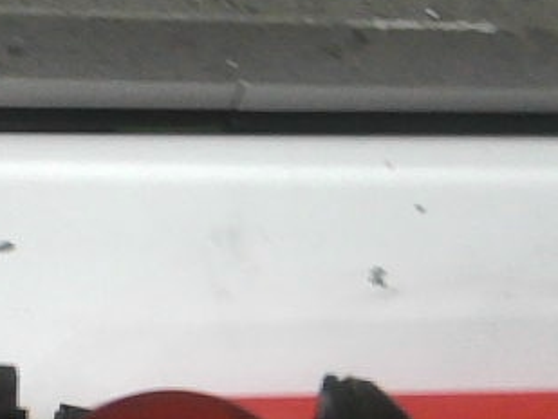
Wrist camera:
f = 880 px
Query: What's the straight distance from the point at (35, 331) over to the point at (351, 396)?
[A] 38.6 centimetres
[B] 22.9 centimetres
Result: B
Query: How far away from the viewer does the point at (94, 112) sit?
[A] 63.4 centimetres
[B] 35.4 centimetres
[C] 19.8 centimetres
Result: B
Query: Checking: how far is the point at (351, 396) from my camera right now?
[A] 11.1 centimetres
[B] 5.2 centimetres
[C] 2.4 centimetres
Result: A
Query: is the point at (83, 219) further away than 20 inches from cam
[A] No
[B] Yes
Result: A
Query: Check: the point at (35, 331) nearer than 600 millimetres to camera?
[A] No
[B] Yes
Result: B
